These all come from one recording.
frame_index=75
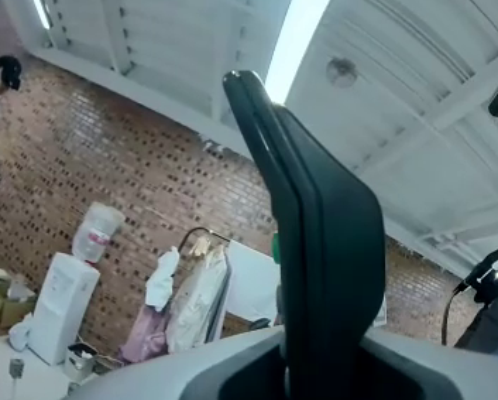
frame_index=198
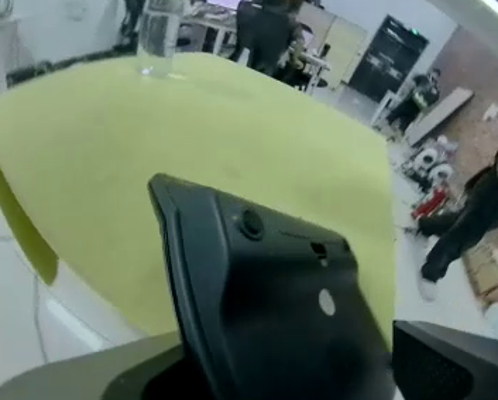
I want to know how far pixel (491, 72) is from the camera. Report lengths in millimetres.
1989
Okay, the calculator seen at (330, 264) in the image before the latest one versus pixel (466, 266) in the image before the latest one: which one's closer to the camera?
calculator seen at (330, 264) in the image before the latest one
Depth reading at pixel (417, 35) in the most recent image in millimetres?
3688
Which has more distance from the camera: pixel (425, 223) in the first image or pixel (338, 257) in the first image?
pixel (425, 223) in the first image
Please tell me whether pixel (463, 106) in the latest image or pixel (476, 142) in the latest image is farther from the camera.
pixel (463, 106) in the latest image
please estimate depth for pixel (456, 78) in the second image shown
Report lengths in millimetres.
2943
